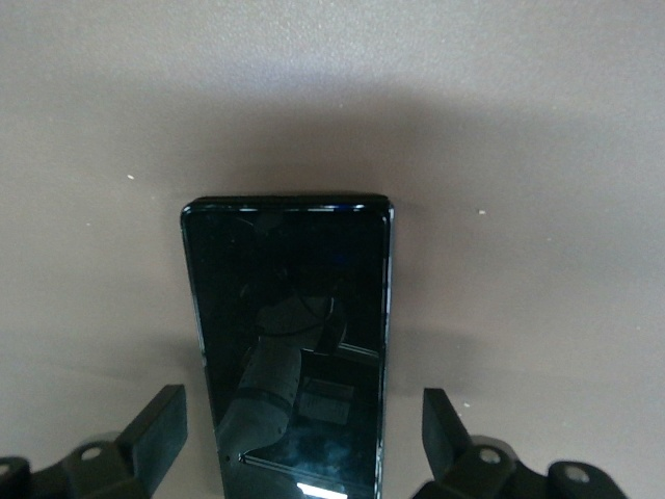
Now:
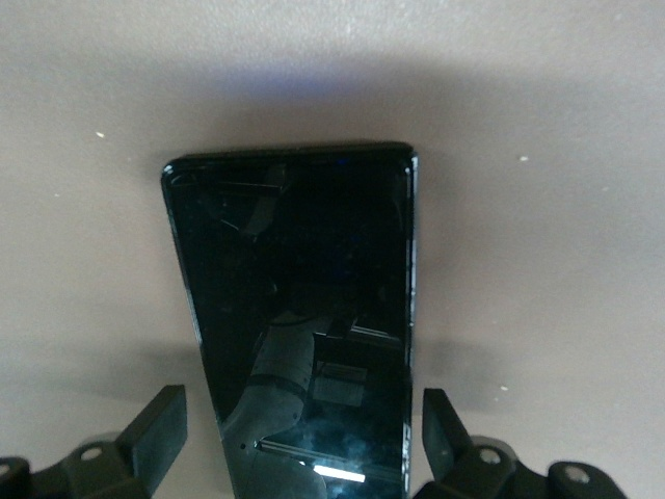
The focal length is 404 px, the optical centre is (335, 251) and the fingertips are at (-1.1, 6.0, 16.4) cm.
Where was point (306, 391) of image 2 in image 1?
[291, 406]
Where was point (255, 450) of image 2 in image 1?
[239, 463]
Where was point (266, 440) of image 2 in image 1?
[249, 455]
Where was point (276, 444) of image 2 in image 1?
[259, 460]
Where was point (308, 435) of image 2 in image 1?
[291, 451]
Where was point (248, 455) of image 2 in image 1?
[232, 468]
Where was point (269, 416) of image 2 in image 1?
[254, 430]
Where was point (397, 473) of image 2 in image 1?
[371, 491]
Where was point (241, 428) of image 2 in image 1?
[227, 440]
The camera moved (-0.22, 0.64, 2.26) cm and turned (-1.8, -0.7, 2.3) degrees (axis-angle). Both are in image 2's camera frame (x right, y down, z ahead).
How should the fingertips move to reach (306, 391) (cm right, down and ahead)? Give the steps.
In image 1: (291, 406)
Lens distortion: small
Without the rotation = (291, 406) rotated by (1.8, 0.7, -2.3) degrees = (302, 393)
Shift in x = 302 - 306 = -4 px, too small to triangulate
Estimated depth ≈ 13.8 cm
Right of the camera = (x - centre x) · depth / focal length = (306 - 335) · 13.8 / 404 = -1.0 cm
Down from the camera = (y - centre y) · depth / focal length = (391 - 251) · 13.8 / 404 = 4.8 cm
Offset = (right, down, depth) - fingertips = (-1.0, 4.8, 13.8) - (-1.1, 6.0, 16.4) = (0.1, -1.2, -2.6) cm
Between the fingers? maybe
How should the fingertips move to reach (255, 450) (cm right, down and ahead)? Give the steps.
In image 1: (239, 463)
Lens distortion: small
Without the rotation = (239, 463) rotated by (1.8, 0.7, -2.3) degrees = (254, 450)
Shift in x = 254 - 255 = -1 px, too small to triangulate
Estimated depth ≈ 15.2 cm
Right of the camera = (x - centre x) · depth / focal length = (255 - 335) · 15.2 / 404 = -3.0 cm
Down from the camera = (y - centre y) · depth / focal length = (450 - 251) · 15.2 / 404 = 7.5 cm
Offset = (right, down, depth) - fingertips = (-3.0, 7.5, 15.2) - (-1.1, 6.0, 16.4) = (-1.9, 1.5, -1.2) cm
Between the fingers? maybe
